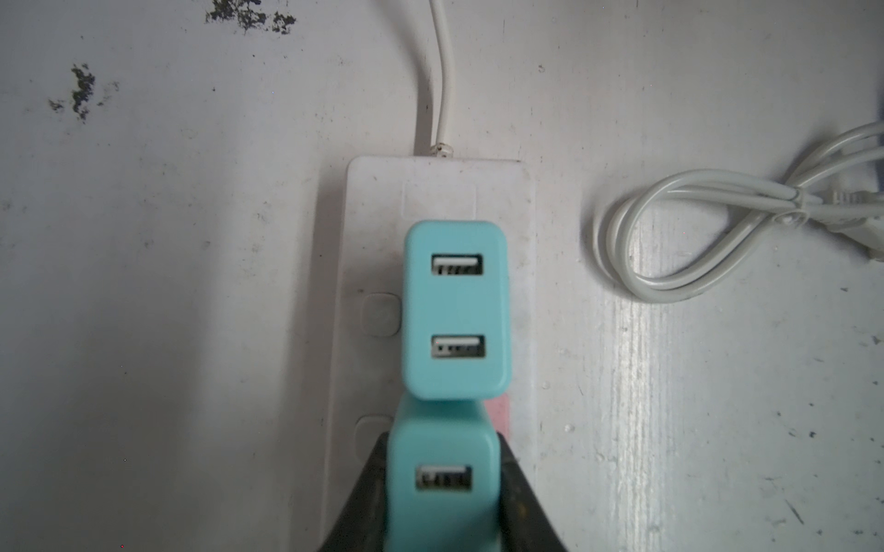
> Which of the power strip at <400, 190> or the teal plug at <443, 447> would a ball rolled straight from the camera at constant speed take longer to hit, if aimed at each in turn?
the power strip
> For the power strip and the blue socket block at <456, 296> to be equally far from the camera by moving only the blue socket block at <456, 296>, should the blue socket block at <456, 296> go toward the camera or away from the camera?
away from the camera
